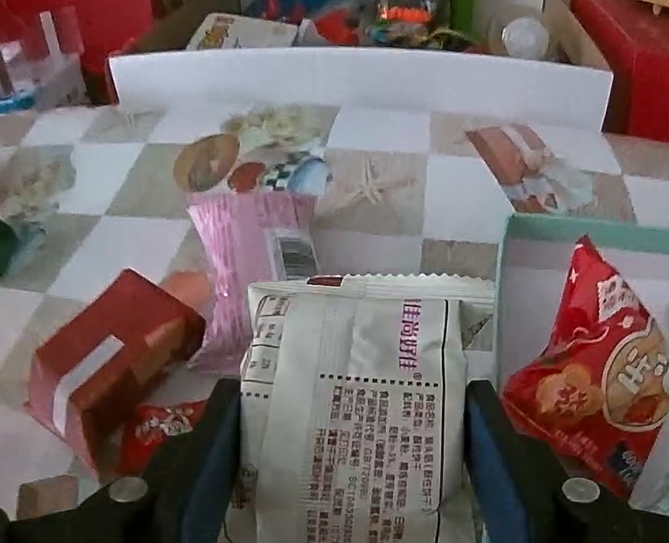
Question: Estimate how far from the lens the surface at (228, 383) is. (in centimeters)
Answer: ~11.4 centimeters.

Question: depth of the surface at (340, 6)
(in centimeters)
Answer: ~53.9 centimeters.

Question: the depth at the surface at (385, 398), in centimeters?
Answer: ~11.1 centimeters.

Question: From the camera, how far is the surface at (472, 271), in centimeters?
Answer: ~24.0 centimeters.

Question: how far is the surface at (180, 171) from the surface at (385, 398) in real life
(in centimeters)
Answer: ~23.9 centimeters.

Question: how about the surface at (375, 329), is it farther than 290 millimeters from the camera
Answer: No.

